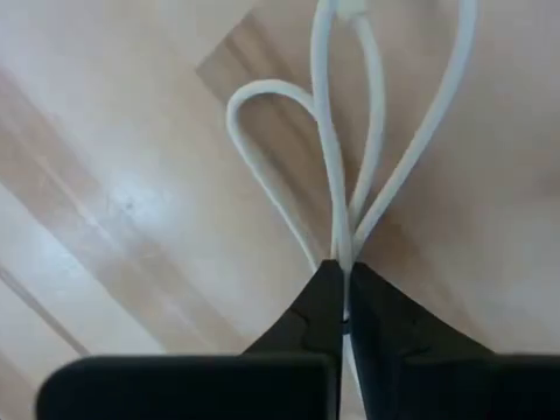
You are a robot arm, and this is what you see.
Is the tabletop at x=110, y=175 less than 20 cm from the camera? Yes
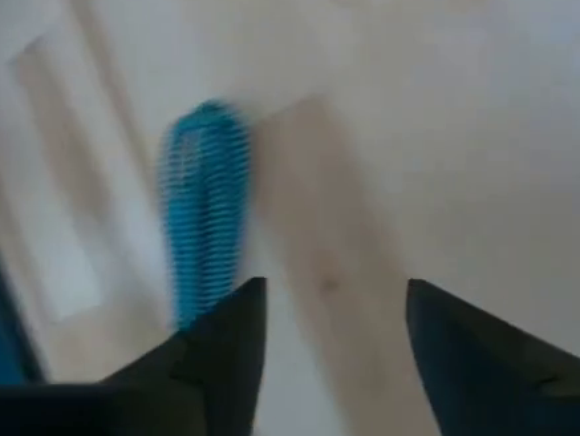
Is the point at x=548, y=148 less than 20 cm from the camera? Yes
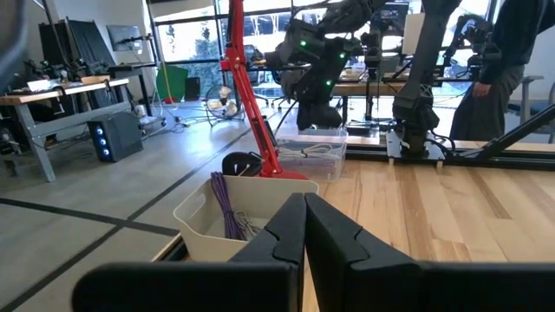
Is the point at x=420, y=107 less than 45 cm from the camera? No
